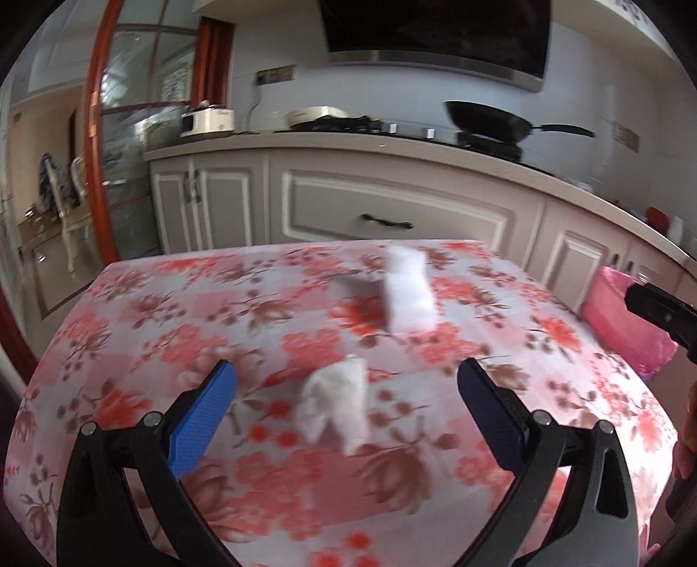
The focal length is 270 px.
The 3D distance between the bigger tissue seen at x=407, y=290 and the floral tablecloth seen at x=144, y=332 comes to 30.8 cm.
